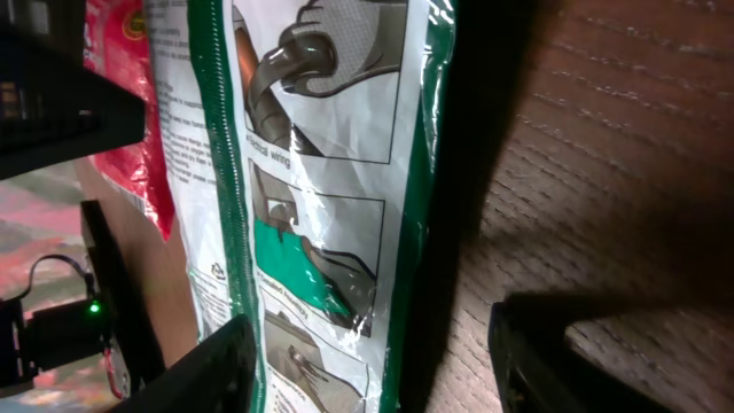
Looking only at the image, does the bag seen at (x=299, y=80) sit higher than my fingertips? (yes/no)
Yes.
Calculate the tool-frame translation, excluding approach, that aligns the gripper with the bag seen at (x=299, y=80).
You'd move 15 mm to the left and 61 mm up.
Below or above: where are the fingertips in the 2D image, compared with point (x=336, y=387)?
In the 2D image, the fingertips are above point (x=336, y=387).
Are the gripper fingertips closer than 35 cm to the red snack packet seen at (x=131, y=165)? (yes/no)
yes
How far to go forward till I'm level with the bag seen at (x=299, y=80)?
Approximately 18 mm.
